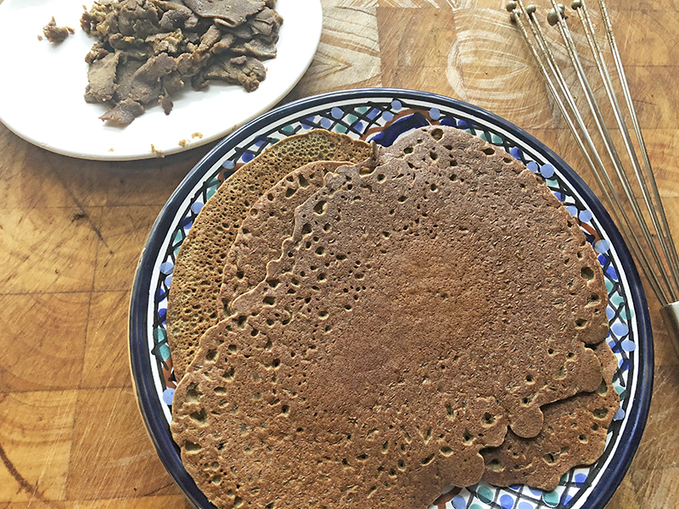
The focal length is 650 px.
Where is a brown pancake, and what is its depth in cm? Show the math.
Pixel: (225, 226)
Edge pixels: (167, 332), (318, 130)
Size in pixels = sqrt((318 - 167)^2 + (332 - 130)^2) = 252 px
Physical size: about 12.2 cm
Distance = focal length * physical size / size in pixels = 650 * 12.2 / 252 = 31.5 cm
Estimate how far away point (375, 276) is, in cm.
30.0
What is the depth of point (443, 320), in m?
0.298
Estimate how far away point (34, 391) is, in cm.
31.9
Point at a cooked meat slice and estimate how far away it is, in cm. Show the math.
Pixel: (238, 71)
Edge pixels: (206, 69), (266, 74)
Size in pixels = sqrt((266 - 206)^2 + (74 - 69)^2) = 60 px
Physical size: about 3.4 cm
Distance = focal length * physical size / size in pixels = 650 * 3.4 / 60 = 36.8 cm
